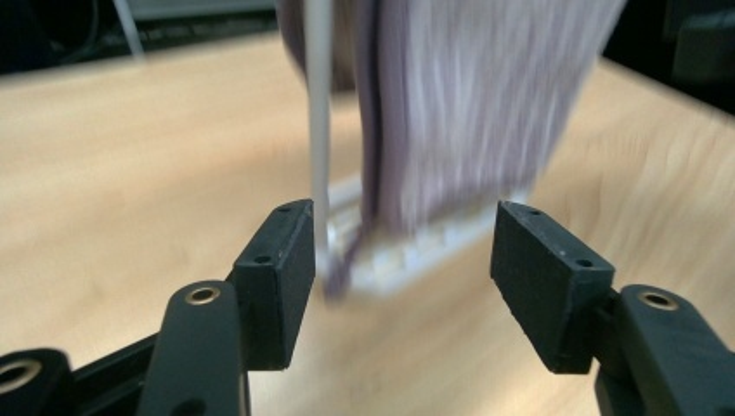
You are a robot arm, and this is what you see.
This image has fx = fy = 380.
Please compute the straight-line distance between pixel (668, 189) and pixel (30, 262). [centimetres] 42.8 centimetres
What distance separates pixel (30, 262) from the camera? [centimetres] 19.7 centimetres
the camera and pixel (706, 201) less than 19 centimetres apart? Nope
